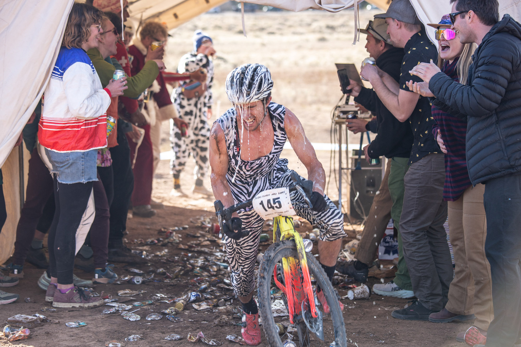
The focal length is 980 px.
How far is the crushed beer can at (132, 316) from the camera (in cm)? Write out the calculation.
Endpoints: (121, 313), (140, 319)
Actual span ≈ 15.1 cm
Apparent span = √((140 − 121)² + (319 − 313)²) = 20 px
Distance = focal length × actual span ÷ apparent span = 980 × 15.1 ÷ 20 = 739.9 cm
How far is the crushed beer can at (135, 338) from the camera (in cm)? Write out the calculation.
Endpoints: (125, 340), (143, 338)
Actual span ≈ 13.2 cm
Apparent span = √((143 − 125)² + (340 − 338)²) = 18 px
Distance = focal length × actual span ÷ apparent span = 980 × 13.2 ÷ 18 = 718.7 cm
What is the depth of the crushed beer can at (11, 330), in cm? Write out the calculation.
Endpoints: (5, 336), (21, 327)
Actual span ≈ 12.7 cm
Apparent span = √((21 − 5)² + (336 − 327)²) = 18 px
Distance = focal length × actual span ÷ apparent span = 980 × 12.7 ÷ 18 = 691.4 cm
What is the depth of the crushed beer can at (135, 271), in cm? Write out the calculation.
Endpoints: (127, 268), (144, 272)
Actual span ≈ 17.1 cm
Apparent span = √((144 − 127)² + (272 − 268)²) = 17 px
Distance = focal length × actual span ÷ apparent span = 980 × 17.1 ÷ 17 = 985.8 cm
